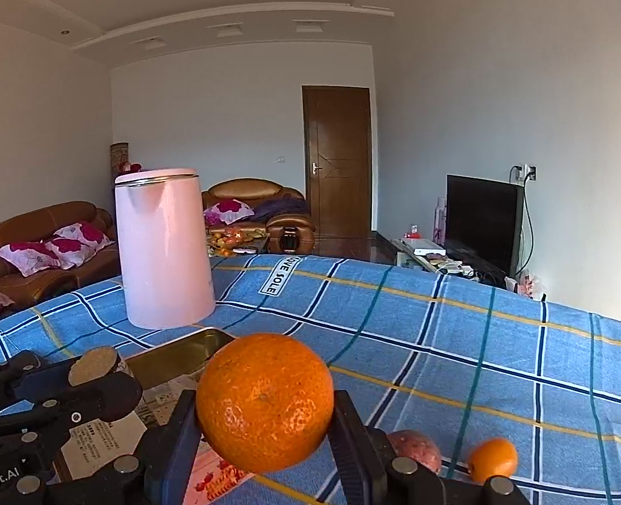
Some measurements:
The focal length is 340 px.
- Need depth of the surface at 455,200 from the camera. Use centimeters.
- approximately 201.0cm
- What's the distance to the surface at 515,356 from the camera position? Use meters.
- approximately 0.338m
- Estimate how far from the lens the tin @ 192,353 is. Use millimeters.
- approximately 325mm
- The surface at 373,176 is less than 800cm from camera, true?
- yes
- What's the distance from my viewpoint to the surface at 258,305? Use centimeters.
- approximately 49.1cm
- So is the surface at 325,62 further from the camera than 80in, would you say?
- yes
